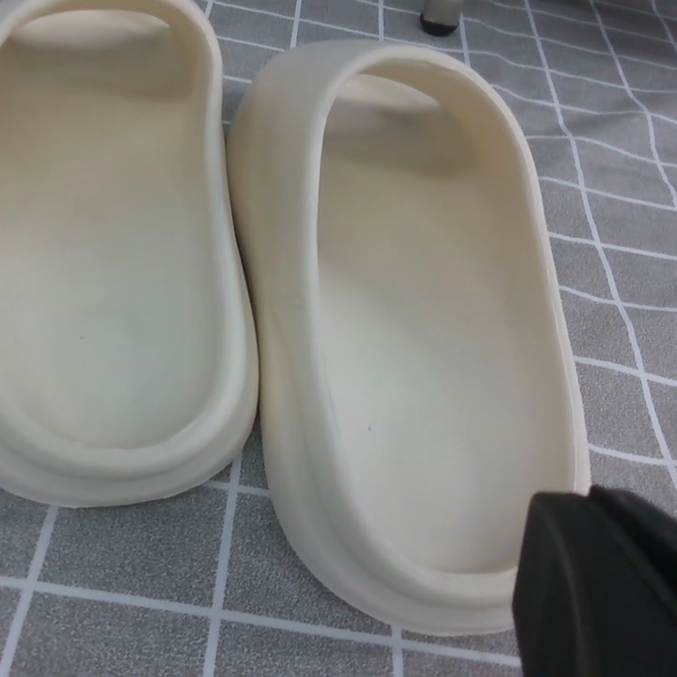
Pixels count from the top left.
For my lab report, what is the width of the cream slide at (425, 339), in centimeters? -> Close to 9.4 centimeters.
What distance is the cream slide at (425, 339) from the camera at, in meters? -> The camera is 0.277 meters from the cream slide at (425, 339).
